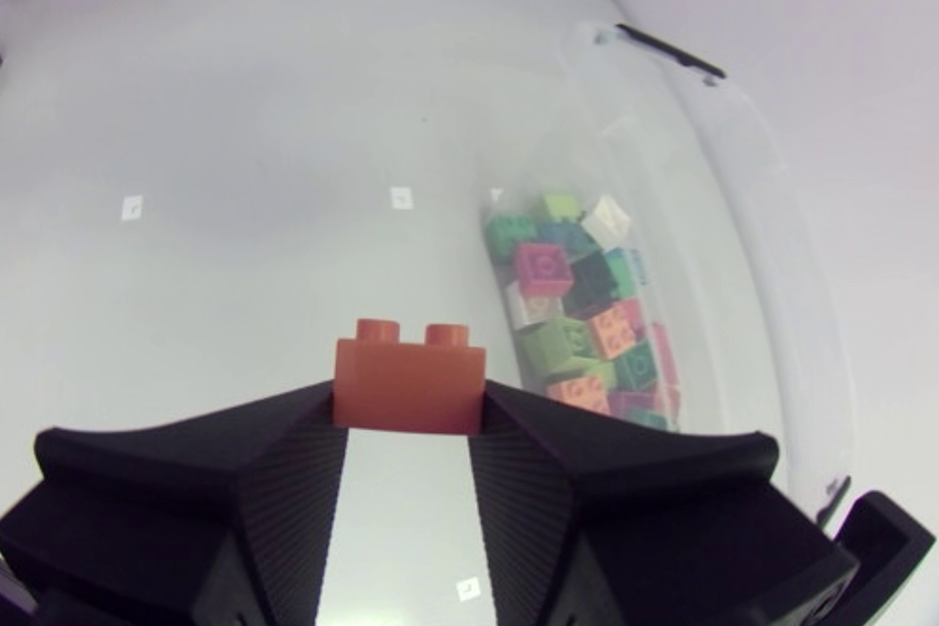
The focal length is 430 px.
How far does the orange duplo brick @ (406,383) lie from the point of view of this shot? Estimated at 0.080 m.
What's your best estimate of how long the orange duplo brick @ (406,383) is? Around 0.029 m, longest side.
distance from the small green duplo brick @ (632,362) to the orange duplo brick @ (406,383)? 0.134 m
